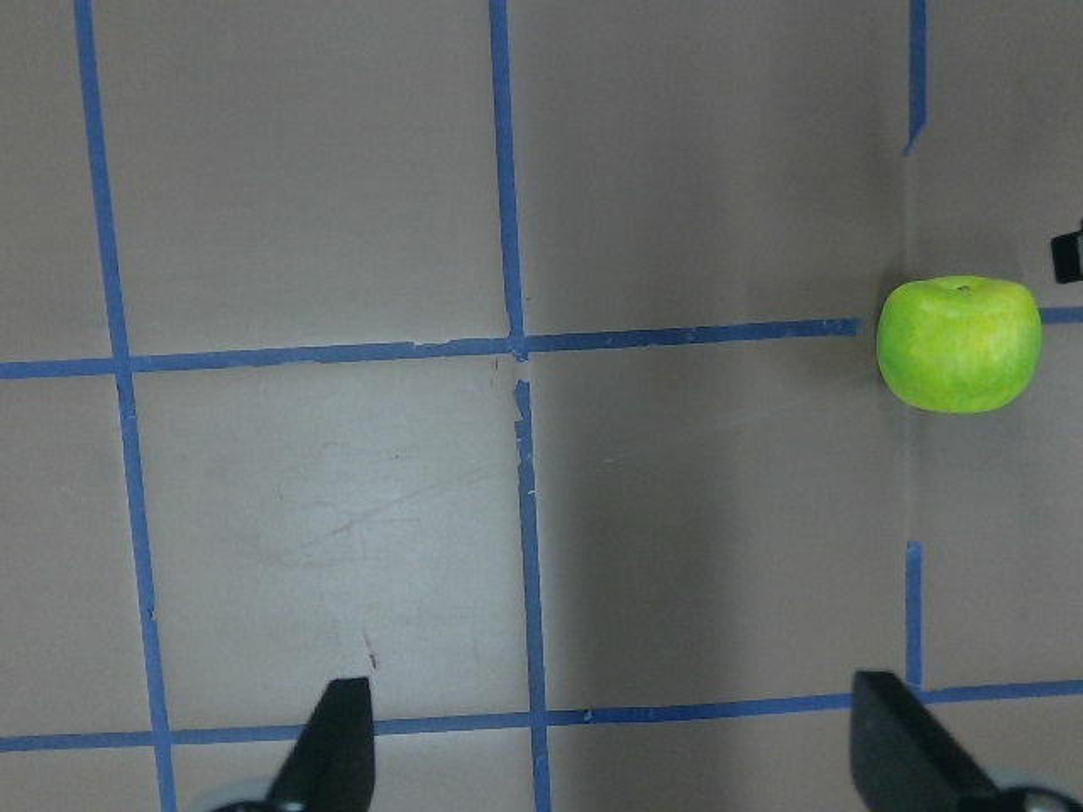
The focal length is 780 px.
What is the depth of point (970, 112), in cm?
46.0
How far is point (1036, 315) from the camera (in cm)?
41.3
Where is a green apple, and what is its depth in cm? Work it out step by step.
Location: (956, 337)
Edge pixels: (959, 276), (959, 411)
Span in pixels = 411 − 276 = 135 px
Physical span ≈ 7.6 cm
Distance from the camera = focal length × physical span ÷ span in pixels = 780 × 7.6 ÷ 135 = 43.9 cm
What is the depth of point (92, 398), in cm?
47.5
